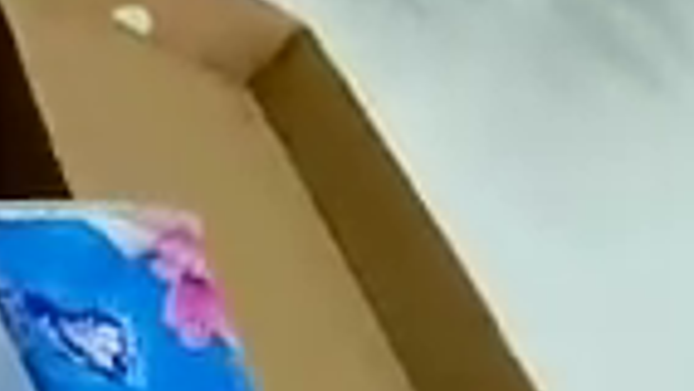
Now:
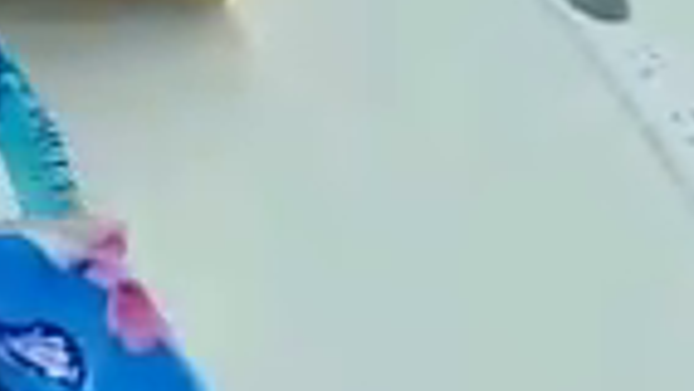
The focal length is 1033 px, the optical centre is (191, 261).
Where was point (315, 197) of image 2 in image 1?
out of view
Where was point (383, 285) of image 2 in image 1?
out of view
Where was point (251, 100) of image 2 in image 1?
out of view
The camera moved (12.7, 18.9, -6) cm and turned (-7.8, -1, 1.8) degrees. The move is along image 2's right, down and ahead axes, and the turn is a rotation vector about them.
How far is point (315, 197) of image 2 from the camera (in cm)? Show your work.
Same point in image 1: out of view, so can't triangulate
Depth ≈ 35.6 cm
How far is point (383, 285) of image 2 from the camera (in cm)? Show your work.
Same point in image 1: out of view, so can't triangulate
Depth ≈ 33.9 cm
